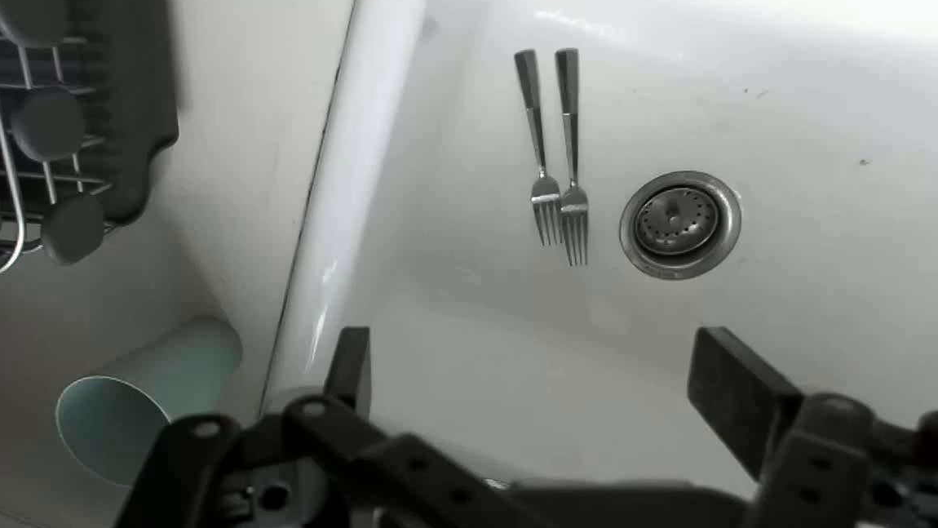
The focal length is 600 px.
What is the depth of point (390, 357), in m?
0.66
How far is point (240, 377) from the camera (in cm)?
52.0
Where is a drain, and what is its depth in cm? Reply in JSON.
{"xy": [682, 215], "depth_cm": 60.2}
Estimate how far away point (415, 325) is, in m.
0.66
